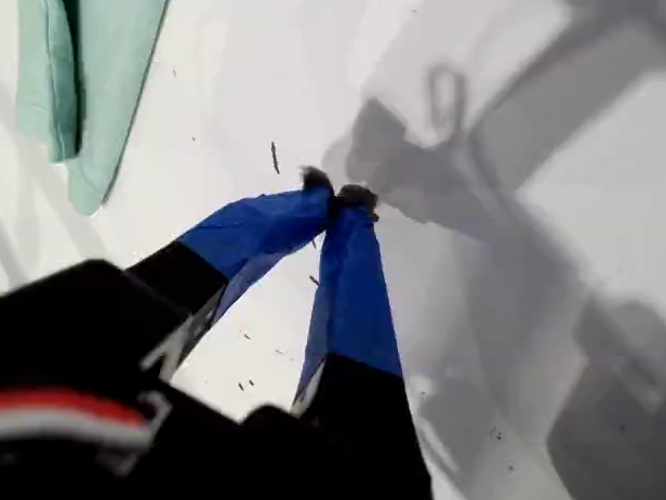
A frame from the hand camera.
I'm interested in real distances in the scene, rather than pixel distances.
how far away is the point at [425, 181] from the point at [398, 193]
0.011 meters.
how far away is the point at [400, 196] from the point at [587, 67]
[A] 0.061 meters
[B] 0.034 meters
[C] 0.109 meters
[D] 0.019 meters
A
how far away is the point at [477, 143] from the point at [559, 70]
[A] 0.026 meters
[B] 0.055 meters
A
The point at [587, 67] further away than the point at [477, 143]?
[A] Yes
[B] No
B
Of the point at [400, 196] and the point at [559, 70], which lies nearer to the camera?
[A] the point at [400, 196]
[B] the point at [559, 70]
B
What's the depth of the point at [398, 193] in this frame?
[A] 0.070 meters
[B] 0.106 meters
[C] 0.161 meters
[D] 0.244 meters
C
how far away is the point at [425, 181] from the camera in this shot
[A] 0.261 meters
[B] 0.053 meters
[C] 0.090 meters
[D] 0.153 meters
D
